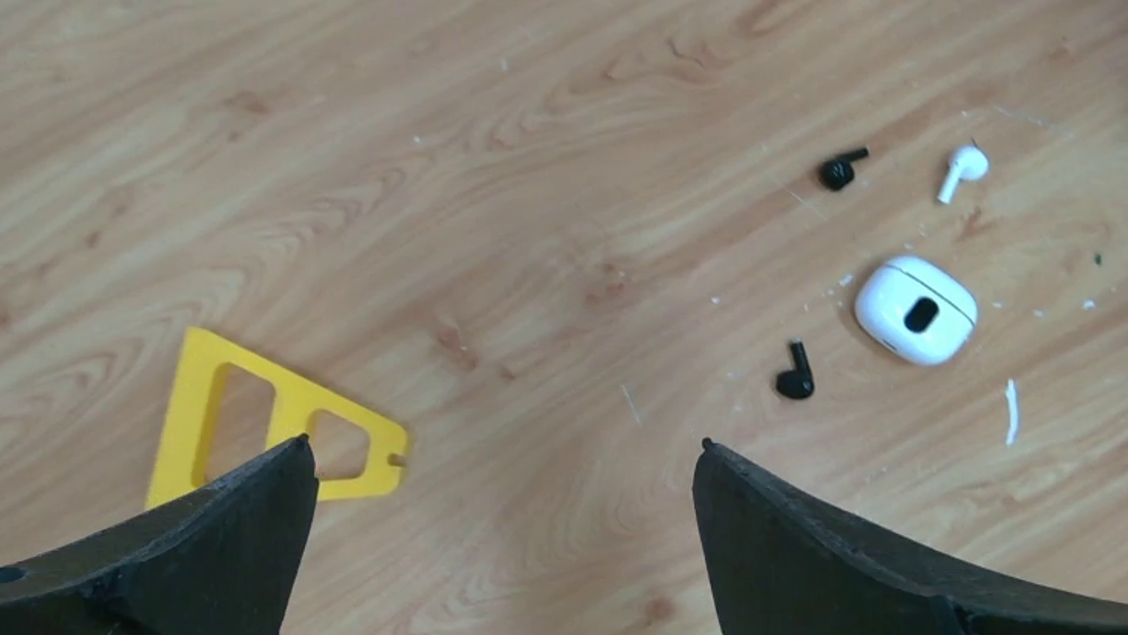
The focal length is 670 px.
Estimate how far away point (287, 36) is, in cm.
37.6
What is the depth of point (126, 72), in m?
0.38
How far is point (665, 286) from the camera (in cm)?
35.3
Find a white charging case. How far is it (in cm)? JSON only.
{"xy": [915, 307], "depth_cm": 32.3}
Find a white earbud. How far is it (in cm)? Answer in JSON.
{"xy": [969, 164], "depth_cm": 34.3}
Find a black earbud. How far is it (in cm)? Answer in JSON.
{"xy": [793, 379], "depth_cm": 33.6}
